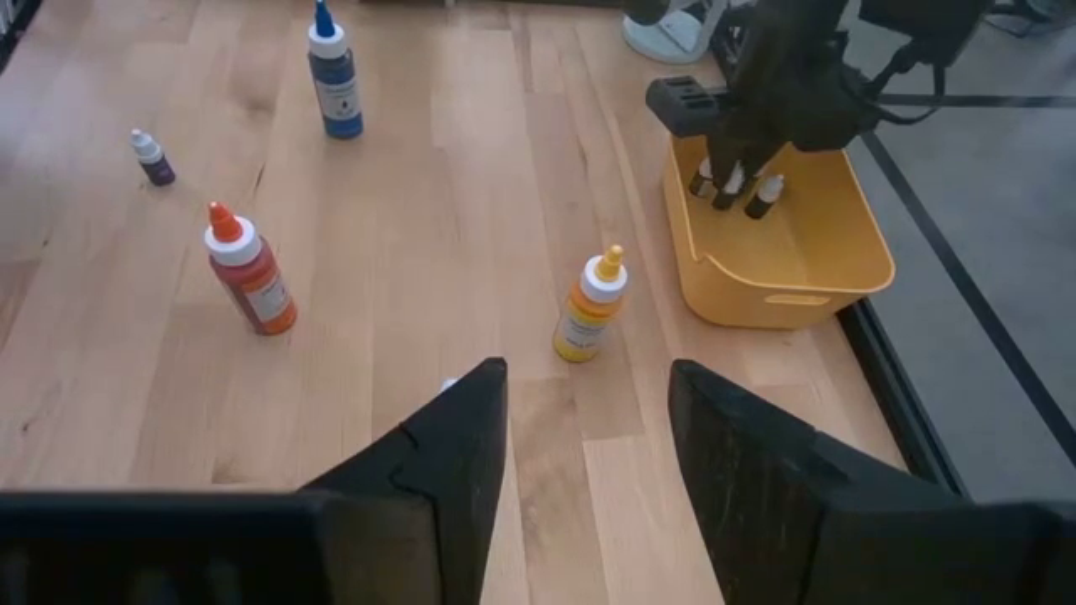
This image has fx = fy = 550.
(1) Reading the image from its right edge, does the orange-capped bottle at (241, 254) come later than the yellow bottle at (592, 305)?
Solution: Yes.
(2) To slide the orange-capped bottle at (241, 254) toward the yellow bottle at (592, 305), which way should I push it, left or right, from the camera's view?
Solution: Right.
